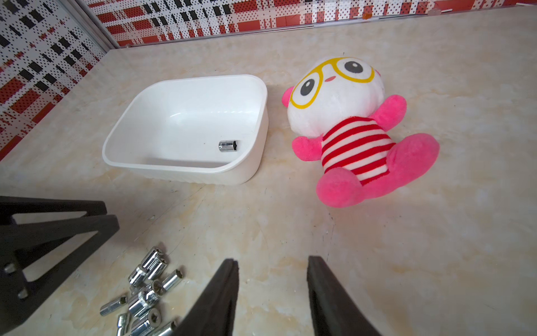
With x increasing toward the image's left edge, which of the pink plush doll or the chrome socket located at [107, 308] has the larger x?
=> The chrome socket
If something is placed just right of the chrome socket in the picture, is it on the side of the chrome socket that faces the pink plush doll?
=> Yes
